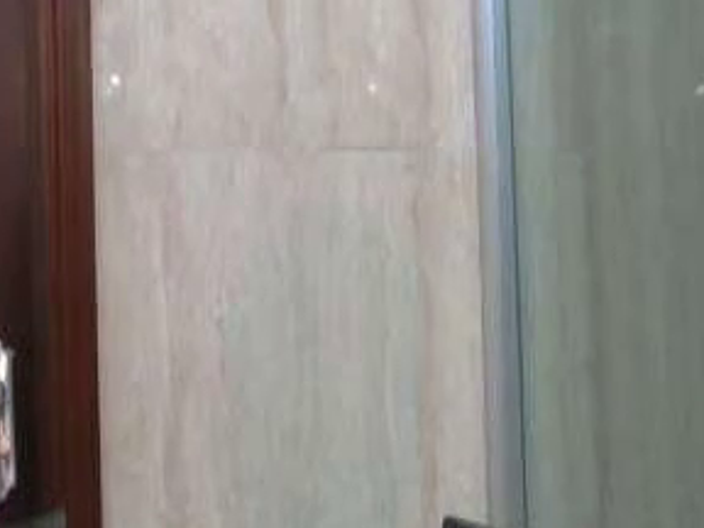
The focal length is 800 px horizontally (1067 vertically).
the point at (18, 15) minus the point at (697, 436) depth	159 mm.
sensor-to-point at (189, 363) distance	932 mm.
the point at (695, 407) z-depth	807 mm.
sensor-to-point at (1, 228) distance	945 mm.
